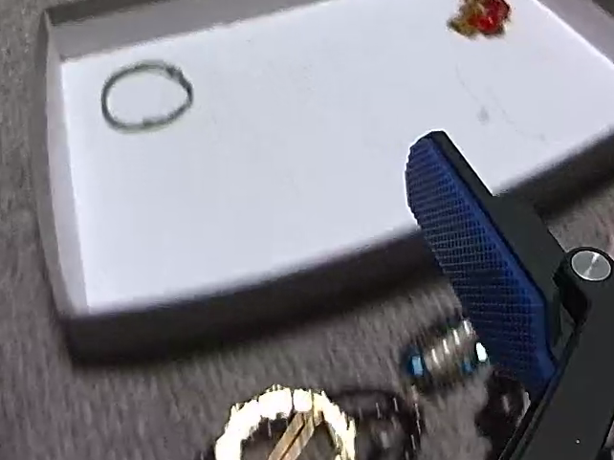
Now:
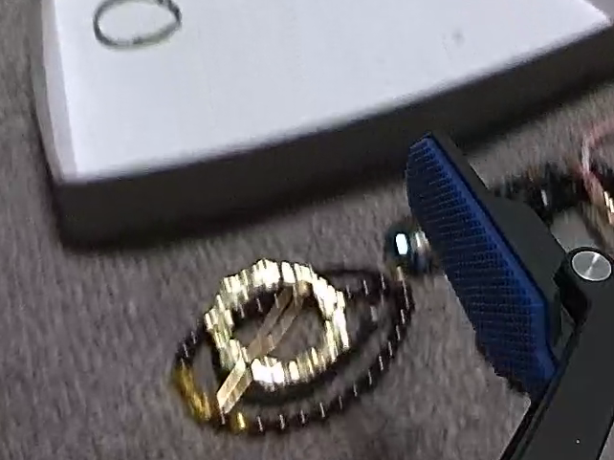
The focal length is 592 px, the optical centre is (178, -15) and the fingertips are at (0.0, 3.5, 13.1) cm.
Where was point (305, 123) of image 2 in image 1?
[322, 251]
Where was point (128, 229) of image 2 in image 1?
[137, 345]
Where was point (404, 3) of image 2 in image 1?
[427, 73]
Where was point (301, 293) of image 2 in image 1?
[312, 420]
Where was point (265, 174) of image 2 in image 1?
[279, 298]
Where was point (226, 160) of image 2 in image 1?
[237, 290]
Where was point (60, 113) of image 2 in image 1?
[66, 217]
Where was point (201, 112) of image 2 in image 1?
[214, 210]
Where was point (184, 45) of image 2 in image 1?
[196, 128]
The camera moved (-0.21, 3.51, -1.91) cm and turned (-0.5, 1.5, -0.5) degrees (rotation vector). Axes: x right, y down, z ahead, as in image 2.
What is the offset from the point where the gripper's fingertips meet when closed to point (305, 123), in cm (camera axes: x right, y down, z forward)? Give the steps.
Same point in image 1: (322, 251)
Lens distortion: too large to triangulate
Depth by eye ≈ 23.4 cm
Right of the camera ≈ 5.2 cm
Down from the camera ≈ 5.7 cm
From the fingertips = (right, down, depth) - fingertips = (5.2, 5.7, 23.4) - (0.0, 3.5, 13.1) = (5.2, 2.2, 10.3) cm
Between the fingers? no
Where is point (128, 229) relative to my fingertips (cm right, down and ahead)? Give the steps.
Same point in image 1: (137, 345)
Lens distortion: too large to triangulate
Depth by eye ≈ 18.4 cm
Right of the camera ≈ -1.6 cm
Down from the camera ≈ 8.1 cm
From the fingertips = (right, down, depth) - fingertips = (-1.6, 8.1, 18.4) - (0.0, 3.5, 13.1) = (-1.6, 4.6, 5.3) cm
Between the fingers? no
